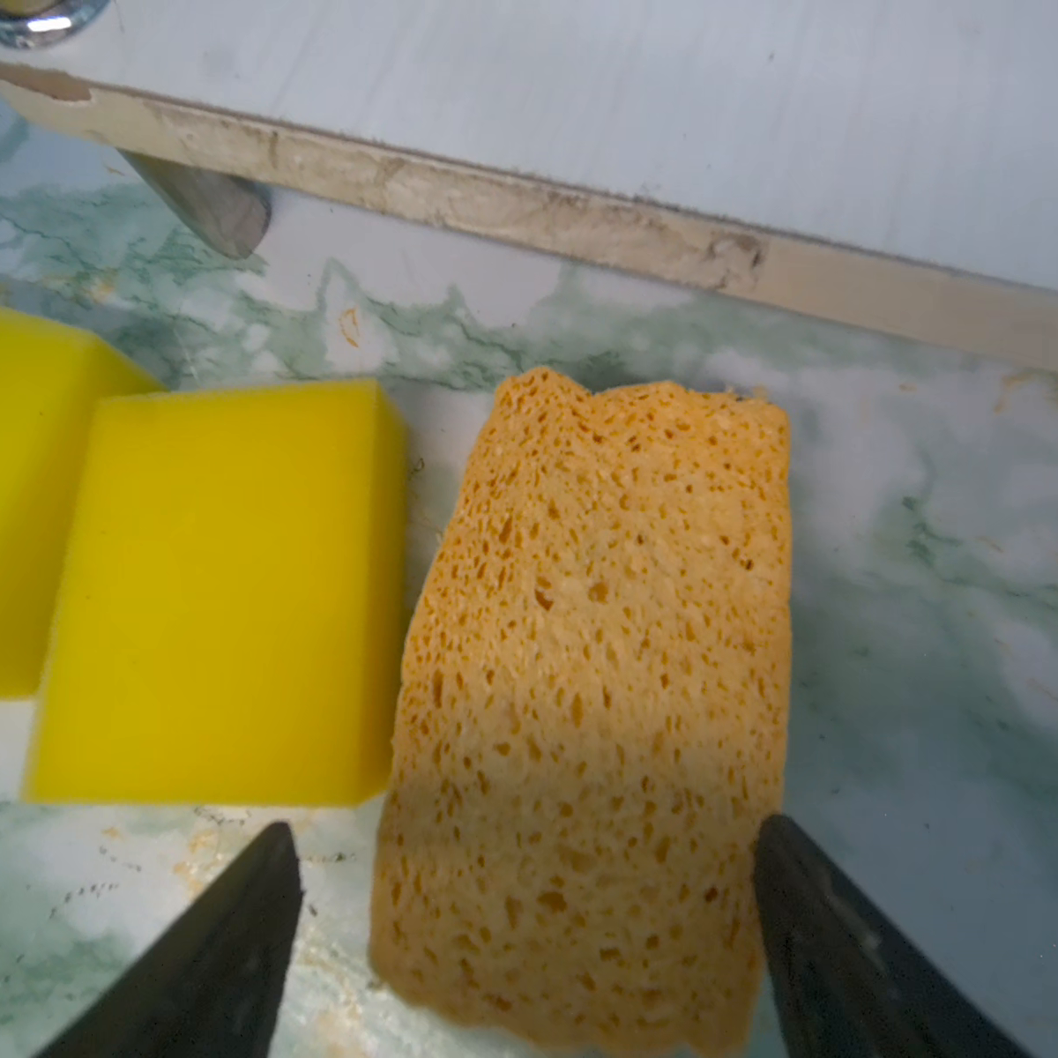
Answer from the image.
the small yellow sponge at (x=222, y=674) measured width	7.5 centimeters.
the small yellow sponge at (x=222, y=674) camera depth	12.2 centimeters.
